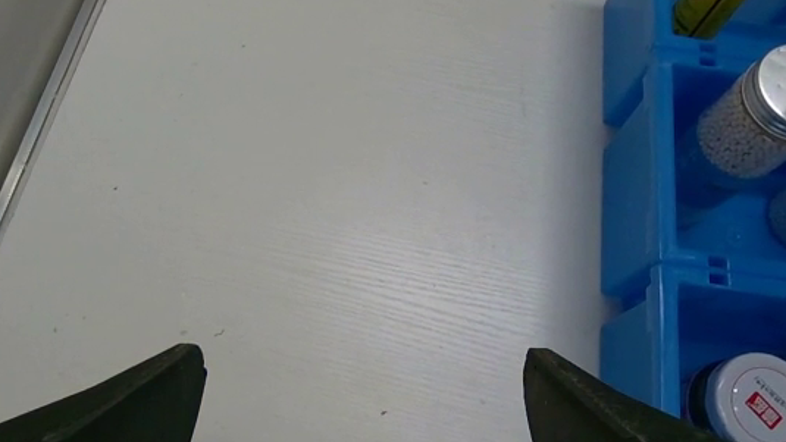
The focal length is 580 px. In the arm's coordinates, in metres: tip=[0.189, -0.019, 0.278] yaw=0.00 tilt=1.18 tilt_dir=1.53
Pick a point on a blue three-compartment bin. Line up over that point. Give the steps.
Blue three-compartment bin: at (710, 290)
Spot straight below the gripper: (341, 428)
Error right in the image: about 0.212 m
Error up in the image: about 0.073 m
Image right, in the arm's axes = (cos(yaw), sin(yaw)) = (cos(0.00), sin(0.00)) = (1.000, 0.000)
Image up, in the arm's axes = (-sin(yaw), cos(yaw)) = (0.000, 1.000)
Move = error right * image right + error up * image up = 0.212 * (1.000, 0.000) + 0.073 * (0.000, 1.000) = (0.212, 0.073) m
New position = tip + move = (0.189, -0.019) + (0.212, 0.073) = (0.401, 0.054) m
Length of the move = sqrt(0.212^2 + 0.073^2) = 0.224 m
Lined up already (within 0.02 m)? 0.224 >= 0.02, so no
